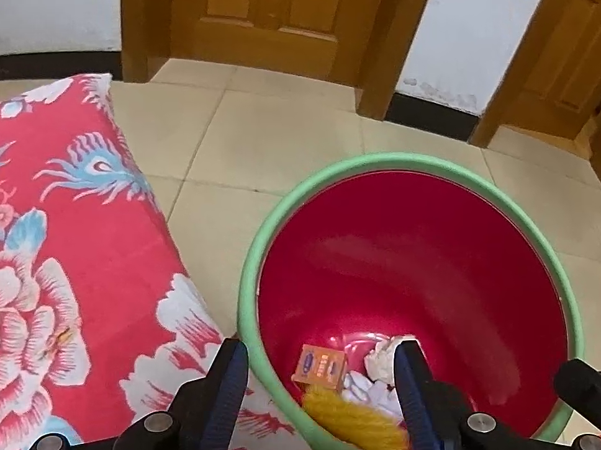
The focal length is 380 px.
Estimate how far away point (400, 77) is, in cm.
119.7
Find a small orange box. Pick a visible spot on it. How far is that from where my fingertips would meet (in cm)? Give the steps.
Where the fingertips would meet: at (323, 350), depth ≈ 13.1 cm
Small orange box: at (319, 365), depth ≈ 40.2 cm
Ahead = object depth - fingertip depth = 40.2 - 13.1 = 27.1 cm
Right of the fingertips ≈ -0.5 cm
Down from the fingertips ≈ 8.9 cm
Total distance = sqrt(ahead^2 + right^2 + down^2) = sqrt(27.1^2 + (-0.5)^2 + 8.9^2) = 28.5 cm
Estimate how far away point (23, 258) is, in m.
0.161
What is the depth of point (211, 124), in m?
1.131
